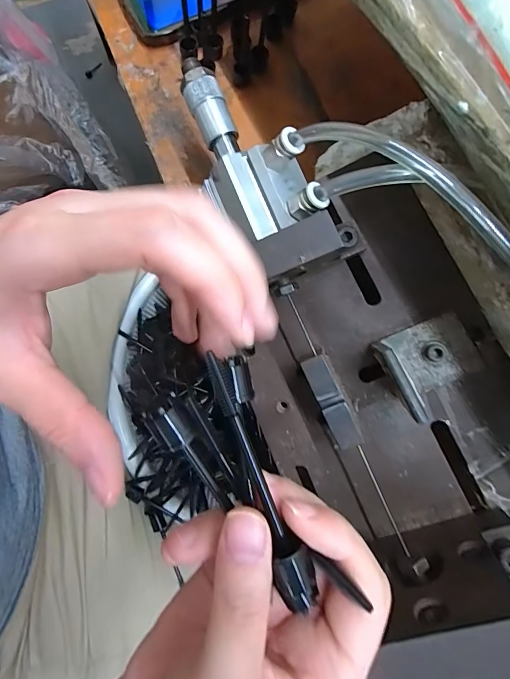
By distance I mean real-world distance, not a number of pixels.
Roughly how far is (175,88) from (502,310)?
0.285 metres

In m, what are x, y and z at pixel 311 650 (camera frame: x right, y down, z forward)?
(0.017, 0.105, 0.163)

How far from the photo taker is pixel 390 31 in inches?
5.86

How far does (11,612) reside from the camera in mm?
336

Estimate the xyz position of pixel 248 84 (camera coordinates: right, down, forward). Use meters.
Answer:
(-0.007, -0.218, 0.278)

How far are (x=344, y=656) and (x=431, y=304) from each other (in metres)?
0.168

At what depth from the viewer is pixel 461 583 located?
0.670 ft

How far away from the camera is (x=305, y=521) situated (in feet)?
0.482

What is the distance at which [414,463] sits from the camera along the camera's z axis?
24.8 centimetres

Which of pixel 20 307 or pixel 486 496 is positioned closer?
pixel 20 307

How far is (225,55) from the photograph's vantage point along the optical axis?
0.918ft

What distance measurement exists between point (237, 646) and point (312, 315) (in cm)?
16.0

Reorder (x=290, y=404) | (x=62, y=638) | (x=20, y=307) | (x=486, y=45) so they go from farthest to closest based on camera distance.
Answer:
(x=62, y=638), (x=290, y=404), (x=486, y=45), (x=20, y=307)

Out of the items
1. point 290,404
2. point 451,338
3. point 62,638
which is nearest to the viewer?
point 451,338

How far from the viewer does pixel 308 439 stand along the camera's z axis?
25.5 cm

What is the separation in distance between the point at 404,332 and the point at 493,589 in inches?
4.54

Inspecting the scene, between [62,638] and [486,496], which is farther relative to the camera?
[62,638]

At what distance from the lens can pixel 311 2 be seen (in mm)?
286

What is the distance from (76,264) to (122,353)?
361mm

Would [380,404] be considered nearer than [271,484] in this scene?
No

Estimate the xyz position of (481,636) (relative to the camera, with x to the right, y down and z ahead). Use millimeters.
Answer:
(82, 106, 181)

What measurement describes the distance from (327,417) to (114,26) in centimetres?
35.5

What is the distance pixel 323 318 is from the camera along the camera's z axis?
245mm
